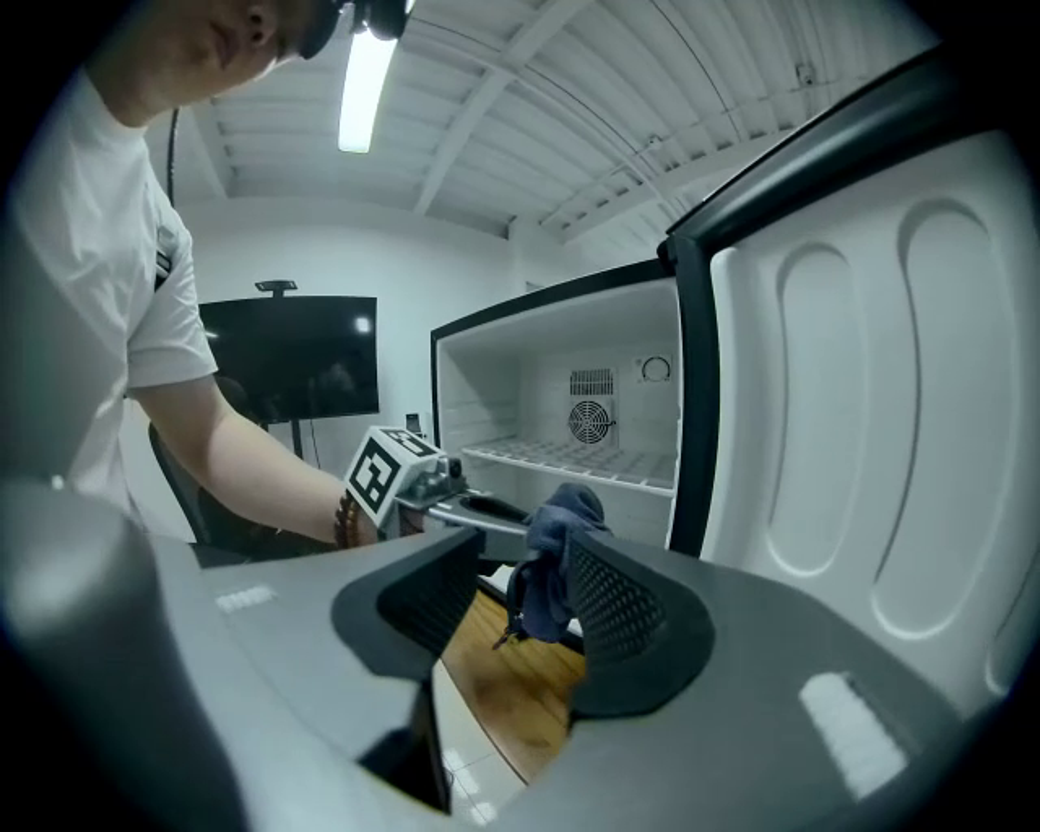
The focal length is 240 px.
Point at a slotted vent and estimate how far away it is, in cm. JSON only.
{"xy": [587, 382], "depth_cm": 45.9}
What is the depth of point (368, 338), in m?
1.299
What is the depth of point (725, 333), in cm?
9.9
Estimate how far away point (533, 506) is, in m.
0.560
